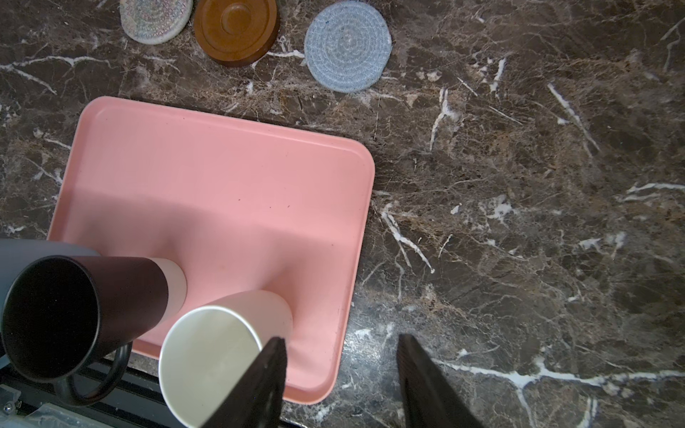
Looking at the image, does the grey-blue coaster near (x=348, y=42) sit to the right of the end effector? (Y/N)

Y

distance left right from fingers to the black handled mug near (x=82, y=305), in cm? No need to be exact.

Left by 26 cm

Give the along-axis distance from the fingertip plane to the grey-blue coaster near (x=348, y=42). Report lengths in cm. No need to be exact.

28 cm

Along the gripper's pointing direction, would the black handled mug near (x=82, y=305) lie beyond a 20 cm advance? (Y/N)

N

